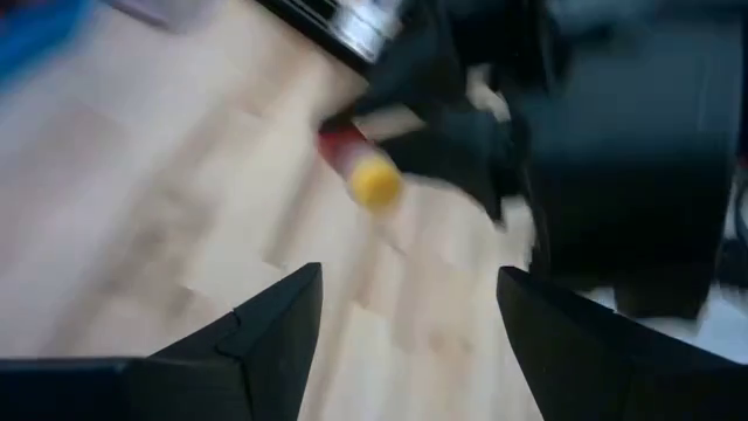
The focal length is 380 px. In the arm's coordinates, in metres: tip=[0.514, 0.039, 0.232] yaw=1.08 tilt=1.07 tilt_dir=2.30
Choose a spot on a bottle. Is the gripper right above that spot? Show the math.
Bottle: at (364, 170)
Spot straight below the gripper: (412, 280)
Error right in the image ≈ -0.016 m
Error up in the image ≈ 0.034 m
Image right, in the arm's axes = (cos(yaw), sin(yaw)) = (cos(1.08), sin(1.08)) = (0.471, 0.882)
Image up, in the arm's axes = (-sin(yaw), cos(yaw)) = (-0.882, 0.471)
Move = error right × image right + error up × image up = -0.016 × (0.471, 0.882) + 0.034 × (-0.882, 0.471) = (-0.038, 0.002) m
Target = tip + move = (0.514, 0.039) + (-0.038, 0.002) = (0.476, 0.041) m
Distance to move = √((-0.038)² + 0.002²) = 0.038 m
Lined up (within 0.02 m)? 0.038 ≥ 0.02, so no
